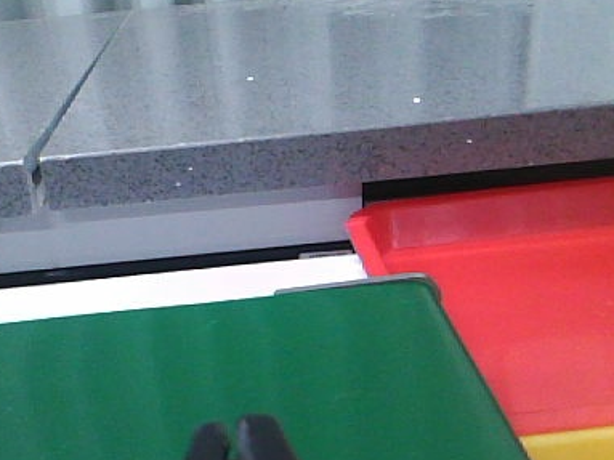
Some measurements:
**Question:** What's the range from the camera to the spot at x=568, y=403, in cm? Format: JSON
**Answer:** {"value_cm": 40.8}

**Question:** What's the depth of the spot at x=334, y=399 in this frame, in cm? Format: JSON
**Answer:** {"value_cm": 30.7}

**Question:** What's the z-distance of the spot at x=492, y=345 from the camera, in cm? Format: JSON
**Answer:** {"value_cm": 45.8}

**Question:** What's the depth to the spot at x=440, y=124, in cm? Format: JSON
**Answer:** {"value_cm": 52.7}

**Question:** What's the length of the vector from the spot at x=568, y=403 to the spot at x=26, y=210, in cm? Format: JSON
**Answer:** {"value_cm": 34.8}

